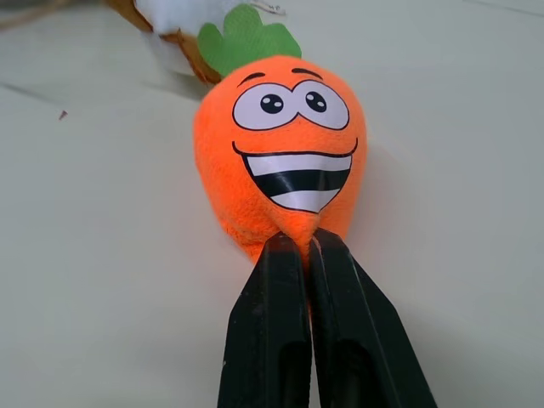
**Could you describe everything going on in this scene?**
A bright orange plush carrot with a green leafy top and a big cartoon grin lies on a pale surface. Two black gripper fingers reach in from the bottom of the view to its lower end. Behind its leafy top, a white and brown object is partly visible at the edge of the photo.

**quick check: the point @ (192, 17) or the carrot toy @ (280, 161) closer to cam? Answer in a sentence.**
Weighing the point @ (192, 17) against the carrot toy @ (280, 161) for camera distance, the nearer is the carrot toy.

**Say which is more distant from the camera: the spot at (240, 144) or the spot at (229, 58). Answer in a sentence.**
Of the spot at (240, 144) and the spot at (229, 58), the more remote from the camera is the spot at (229, 58).

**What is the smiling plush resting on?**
A pale, plain surface

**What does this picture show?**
A smiling orange carrot plush on a pale surface, with black gripper fingers at its lower tip.

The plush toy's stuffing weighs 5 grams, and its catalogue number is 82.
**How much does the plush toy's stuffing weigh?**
5 grams

